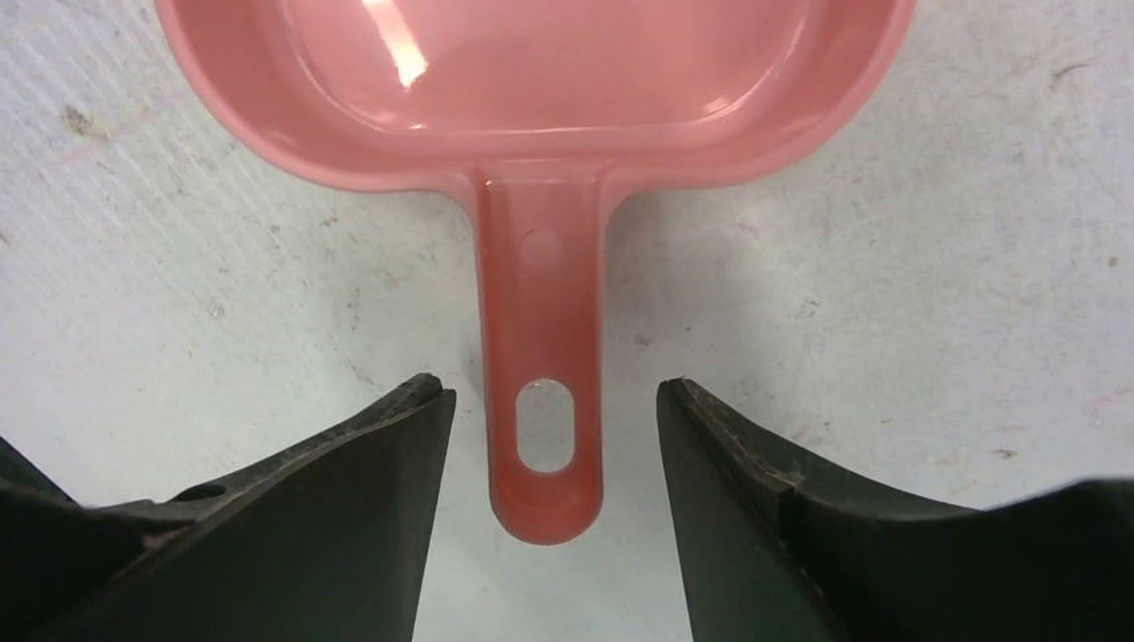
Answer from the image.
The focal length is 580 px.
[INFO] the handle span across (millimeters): 25
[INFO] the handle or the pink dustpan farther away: pink dustpan
